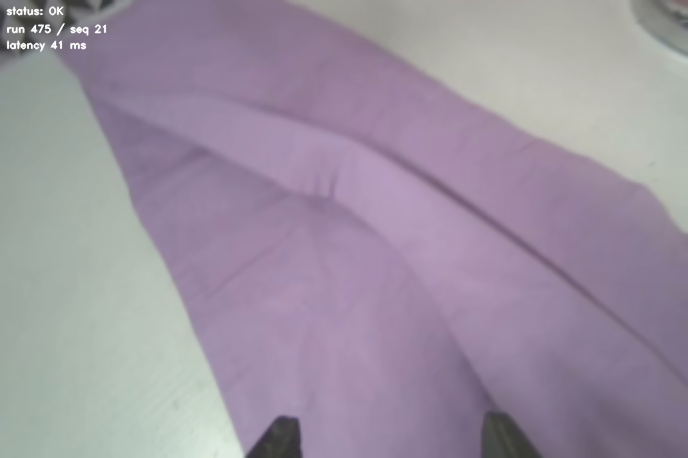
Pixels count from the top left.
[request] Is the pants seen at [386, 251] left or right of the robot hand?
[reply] Right, that's it.
